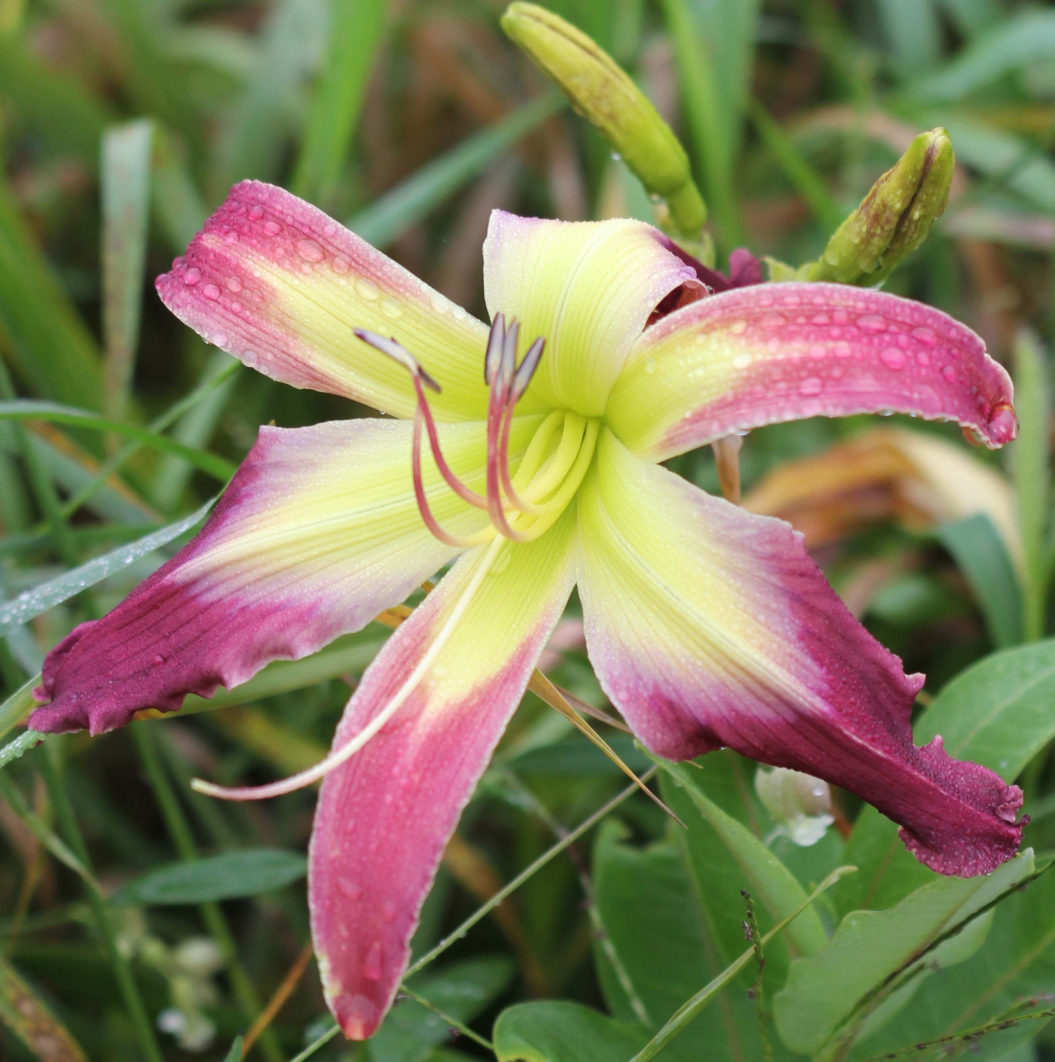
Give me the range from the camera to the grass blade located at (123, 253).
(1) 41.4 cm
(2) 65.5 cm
1
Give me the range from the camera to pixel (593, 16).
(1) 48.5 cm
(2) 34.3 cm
1
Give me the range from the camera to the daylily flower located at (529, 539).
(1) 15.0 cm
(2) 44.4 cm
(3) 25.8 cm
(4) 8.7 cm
3
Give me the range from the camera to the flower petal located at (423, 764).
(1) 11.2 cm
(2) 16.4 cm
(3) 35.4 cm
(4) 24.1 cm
4
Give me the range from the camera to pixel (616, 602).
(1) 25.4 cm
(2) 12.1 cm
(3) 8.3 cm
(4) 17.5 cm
1
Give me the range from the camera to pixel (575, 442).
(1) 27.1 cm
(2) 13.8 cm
1
